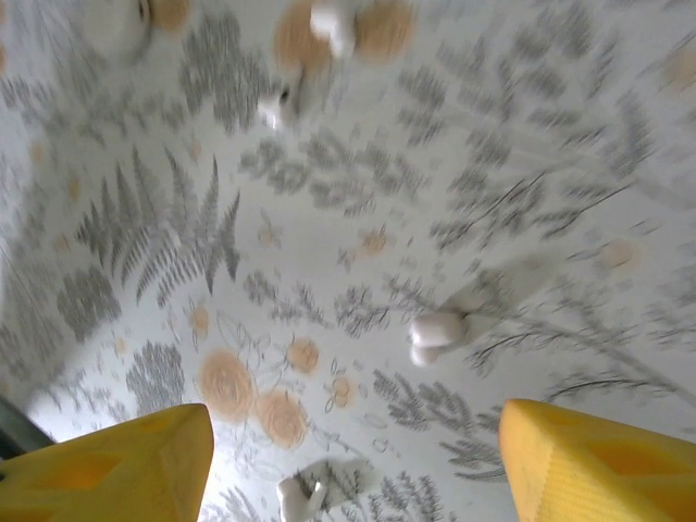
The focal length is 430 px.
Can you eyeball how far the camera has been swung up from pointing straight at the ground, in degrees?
28

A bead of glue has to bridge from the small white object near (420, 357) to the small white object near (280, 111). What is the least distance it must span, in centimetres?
12

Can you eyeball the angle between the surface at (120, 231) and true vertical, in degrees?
90

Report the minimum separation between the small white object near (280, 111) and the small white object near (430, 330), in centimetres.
12

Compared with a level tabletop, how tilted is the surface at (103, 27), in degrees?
10

